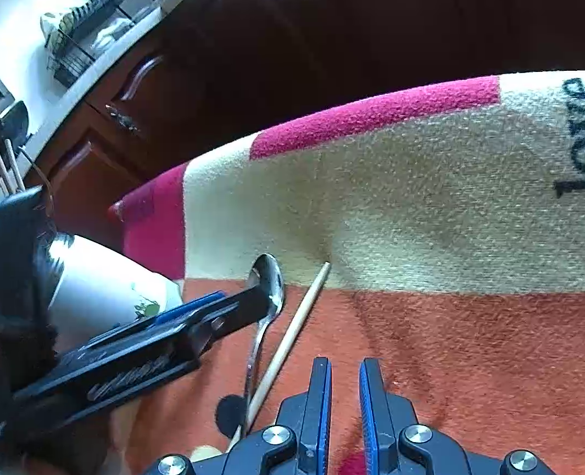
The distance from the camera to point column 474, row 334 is 12.2 centimetres.
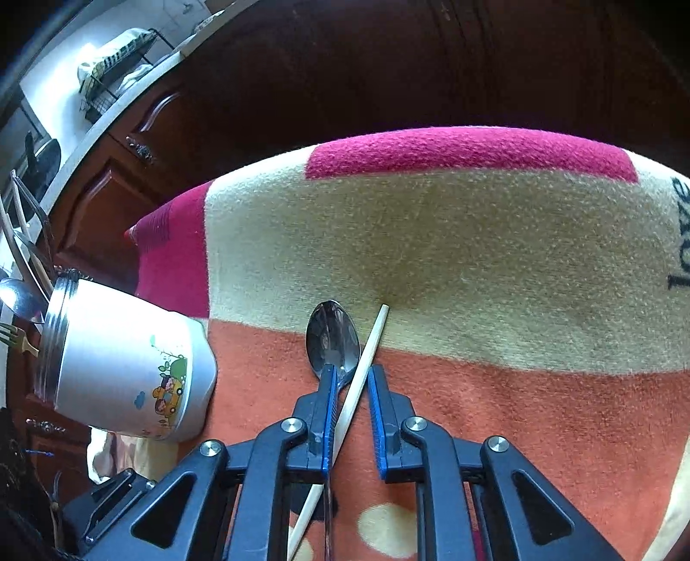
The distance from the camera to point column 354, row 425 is 12.1 centimetres.
